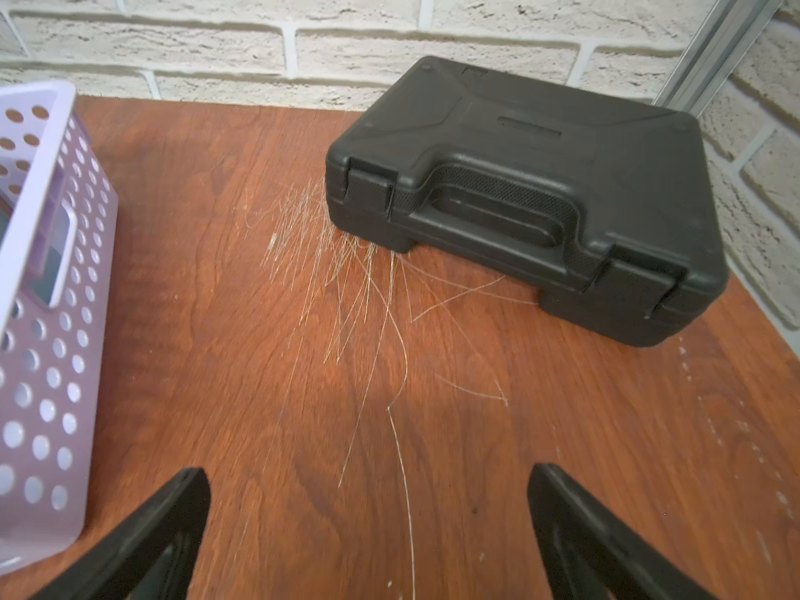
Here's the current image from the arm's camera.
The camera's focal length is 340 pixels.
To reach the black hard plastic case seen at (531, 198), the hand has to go right.
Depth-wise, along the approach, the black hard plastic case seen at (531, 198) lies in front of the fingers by 14 centimeters.
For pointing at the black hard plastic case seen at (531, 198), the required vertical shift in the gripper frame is up.
